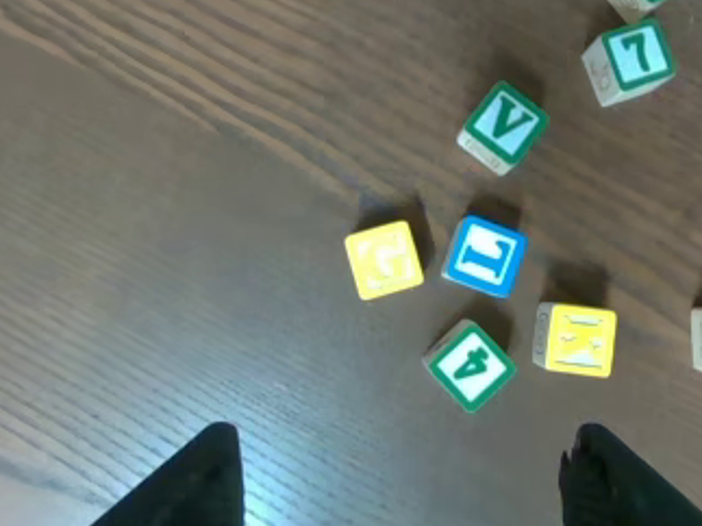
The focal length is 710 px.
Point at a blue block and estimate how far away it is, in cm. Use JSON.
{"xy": [481, 255], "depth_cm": 32.3}
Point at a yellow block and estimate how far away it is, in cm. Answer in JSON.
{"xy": [385, 259], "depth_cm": 32.2}
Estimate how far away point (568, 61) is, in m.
0.364
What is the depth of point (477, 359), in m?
0.319
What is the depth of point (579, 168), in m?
0.359
